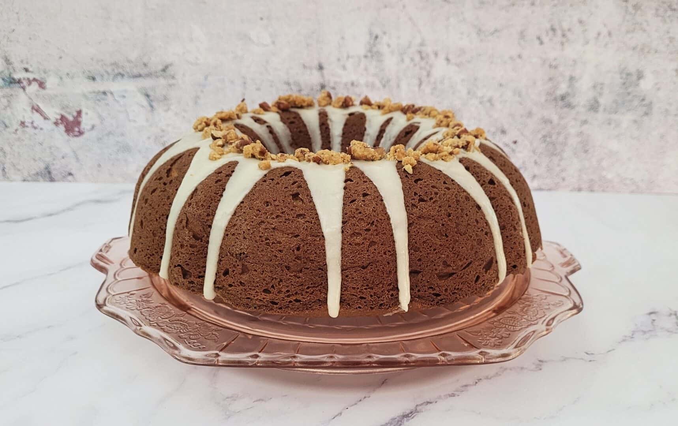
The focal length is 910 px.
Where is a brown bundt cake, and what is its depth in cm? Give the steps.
Location: (333, 210)
Endpoints: (133, 206), (533, 210)
Span in pixels = sqrt((533 - 133)**2 + (210 - 206)**2) = 400 px
True span ~ 25.0 cm
Depth = focal length * true span / span in pixels = 910 * 25.0 / 400 = 56.9 cm
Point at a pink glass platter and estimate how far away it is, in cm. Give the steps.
Location: (339, 335)
Endpoints: (98, 308), (573, 315)
Span in pixels = sqrt((573 - 98)**2 + (315 - 308)**2) = 475 px
True span ~ 28.7 cm
Depth = focal length * true span / span in pixels = 910 * 28.7 / 475 = 55.0 cm
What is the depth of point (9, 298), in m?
0.67
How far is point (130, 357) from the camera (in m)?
0.58
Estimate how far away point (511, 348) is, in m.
0.53
